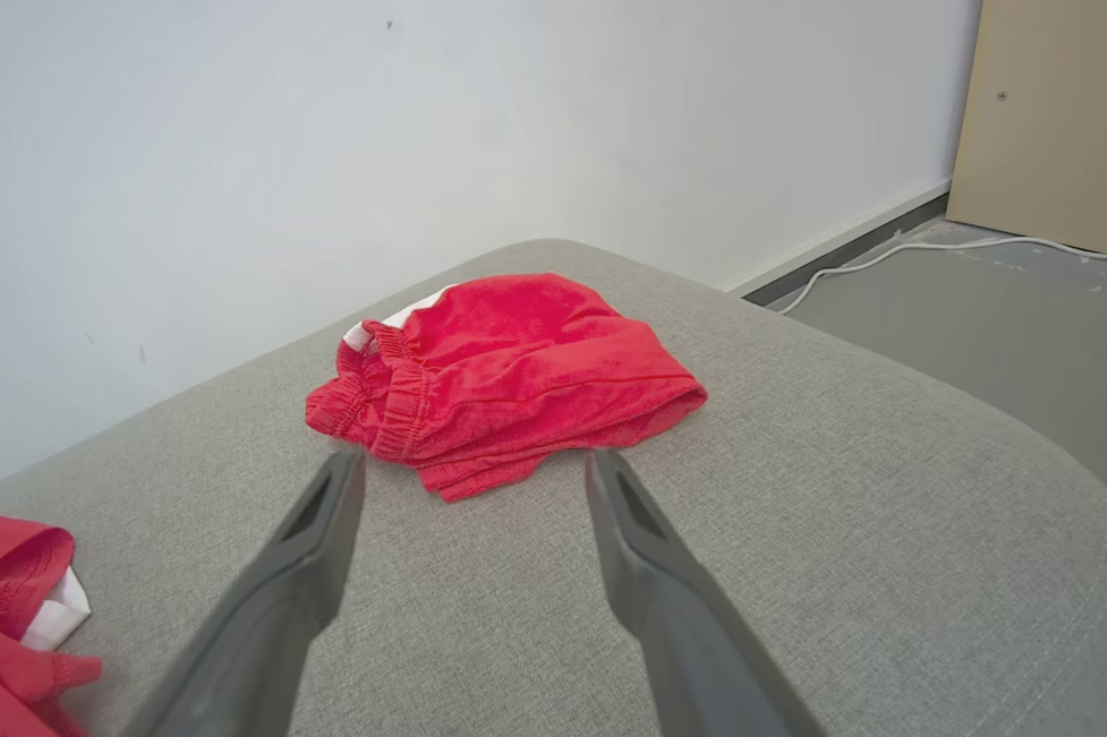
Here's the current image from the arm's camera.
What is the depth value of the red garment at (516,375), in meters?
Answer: 0.260 meters.
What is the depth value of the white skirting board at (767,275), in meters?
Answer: 0.900 meters.
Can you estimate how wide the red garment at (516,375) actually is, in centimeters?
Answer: 16.9 centimeters.
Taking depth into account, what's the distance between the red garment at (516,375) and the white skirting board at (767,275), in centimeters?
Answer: 80.4 centimeters.
